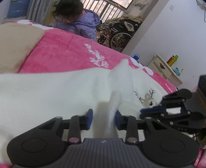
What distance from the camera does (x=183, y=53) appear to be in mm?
1257

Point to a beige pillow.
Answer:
(14, 41)

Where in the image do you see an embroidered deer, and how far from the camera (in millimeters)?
(146, 99), 288 millimeters

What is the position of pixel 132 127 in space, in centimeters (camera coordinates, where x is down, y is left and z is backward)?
(3.8, -2.6, -7.8)

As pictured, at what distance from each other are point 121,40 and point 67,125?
1974 mm

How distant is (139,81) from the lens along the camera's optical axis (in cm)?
34.9

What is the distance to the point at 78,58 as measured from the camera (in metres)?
0.28

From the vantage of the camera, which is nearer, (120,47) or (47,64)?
(47,64)

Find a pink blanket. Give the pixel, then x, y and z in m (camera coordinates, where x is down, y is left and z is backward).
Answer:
(65,54), at (-0.086, 0.107, -0.262)

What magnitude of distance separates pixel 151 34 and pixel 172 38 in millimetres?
440

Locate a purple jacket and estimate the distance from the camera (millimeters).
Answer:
(81,25), 704 millimeters

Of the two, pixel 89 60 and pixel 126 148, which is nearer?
pixel 126 148

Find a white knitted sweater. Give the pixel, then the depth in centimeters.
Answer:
[49,92], 15.3 centimeters

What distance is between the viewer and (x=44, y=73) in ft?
0.59

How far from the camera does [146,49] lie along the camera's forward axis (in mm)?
1474

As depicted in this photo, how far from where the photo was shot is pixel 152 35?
1.29 m

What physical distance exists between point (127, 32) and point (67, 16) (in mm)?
1333

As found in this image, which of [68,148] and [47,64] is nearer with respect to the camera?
[68,148]

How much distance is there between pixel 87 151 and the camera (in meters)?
0.05

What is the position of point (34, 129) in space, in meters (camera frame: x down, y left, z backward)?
(0.038, 0.059, -0.062)

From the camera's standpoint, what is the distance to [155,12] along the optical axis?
3.732ft

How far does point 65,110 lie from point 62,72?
0.10 meters

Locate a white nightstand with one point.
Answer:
[164, 68]
